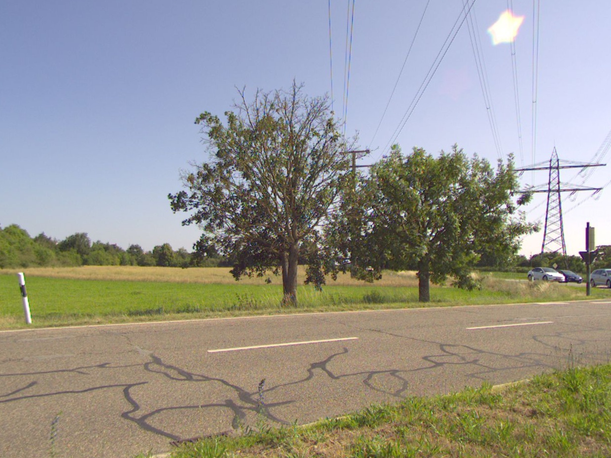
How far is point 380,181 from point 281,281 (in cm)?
668

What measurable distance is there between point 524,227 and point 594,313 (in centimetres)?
679

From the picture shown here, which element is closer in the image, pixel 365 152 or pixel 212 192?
pixel 365 152

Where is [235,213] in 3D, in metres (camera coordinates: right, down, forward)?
(-2.45, -0.51, 16.75)

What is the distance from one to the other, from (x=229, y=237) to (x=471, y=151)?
940 centimetres

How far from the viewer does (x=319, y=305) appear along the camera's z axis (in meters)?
13.0

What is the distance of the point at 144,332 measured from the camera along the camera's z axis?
826 centimetres

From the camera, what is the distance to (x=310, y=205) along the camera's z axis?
16353 mm

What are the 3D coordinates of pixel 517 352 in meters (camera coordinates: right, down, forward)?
(3.18, 1.81, 7.61)

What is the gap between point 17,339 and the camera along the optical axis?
23.9 ft

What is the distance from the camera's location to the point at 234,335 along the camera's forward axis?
8301mm

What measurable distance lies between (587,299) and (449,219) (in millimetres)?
5755

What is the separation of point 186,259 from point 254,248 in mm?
2940

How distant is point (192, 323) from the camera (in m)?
9.47

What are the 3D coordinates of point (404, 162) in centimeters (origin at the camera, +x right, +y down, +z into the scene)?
(377, -248, 1949)

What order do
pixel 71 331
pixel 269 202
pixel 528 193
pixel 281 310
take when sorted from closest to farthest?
1. pixel 71 331
2. pixel 281 310
3. pixel 269 202
4. pixel 528 193

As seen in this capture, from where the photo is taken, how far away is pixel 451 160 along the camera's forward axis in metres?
17.8

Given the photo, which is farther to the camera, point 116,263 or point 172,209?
point 116,263

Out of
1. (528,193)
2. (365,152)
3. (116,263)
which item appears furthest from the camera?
(116,263)

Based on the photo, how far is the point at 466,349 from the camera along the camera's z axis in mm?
7841

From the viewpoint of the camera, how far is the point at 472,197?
21.1 metres

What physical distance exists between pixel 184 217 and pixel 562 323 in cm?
1162

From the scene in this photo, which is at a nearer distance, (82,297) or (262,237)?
(262,237)
